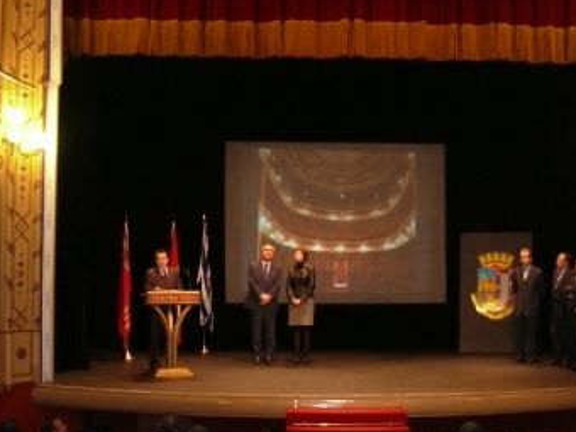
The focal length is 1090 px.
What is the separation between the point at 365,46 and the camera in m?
14.0

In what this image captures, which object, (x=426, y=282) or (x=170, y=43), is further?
(x=426, y=282)

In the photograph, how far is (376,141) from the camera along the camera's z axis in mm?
16783

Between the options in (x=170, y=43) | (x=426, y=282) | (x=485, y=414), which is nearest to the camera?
(x=485, y=414)

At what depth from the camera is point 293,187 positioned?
1635cm

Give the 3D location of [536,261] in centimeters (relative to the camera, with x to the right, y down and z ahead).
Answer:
(385, 71, 1677)

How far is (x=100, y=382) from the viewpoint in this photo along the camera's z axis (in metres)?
13.2

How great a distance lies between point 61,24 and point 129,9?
935mm

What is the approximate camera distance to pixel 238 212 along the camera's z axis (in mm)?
16394

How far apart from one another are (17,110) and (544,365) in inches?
298

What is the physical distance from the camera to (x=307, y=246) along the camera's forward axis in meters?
16.3

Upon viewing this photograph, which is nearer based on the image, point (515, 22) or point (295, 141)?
point (515, 22)

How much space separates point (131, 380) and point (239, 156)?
14.8 ft

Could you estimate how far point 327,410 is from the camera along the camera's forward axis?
447 inches

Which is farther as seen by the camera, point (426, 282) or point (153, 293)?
point (426, 282)

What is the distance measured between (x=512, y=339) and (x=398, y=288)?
6.41 feet

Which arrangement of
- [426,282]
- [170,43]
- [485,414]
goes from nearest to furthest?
[485,414] → [170,43] → [426,282]

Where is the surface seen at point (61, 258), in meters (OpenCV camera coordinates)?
(-2.92, 0.55, 14.43)

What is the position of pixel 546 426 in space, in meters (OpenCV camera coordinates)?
(3.03, 2.46, 12.65)

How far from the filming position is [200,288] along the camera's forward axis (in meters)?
15.2

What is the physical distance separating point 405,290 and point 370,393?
4.78 meters

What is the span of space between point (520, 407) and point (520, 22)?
520 centimetres

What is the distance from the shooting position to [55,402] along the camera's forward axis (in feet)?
42.1
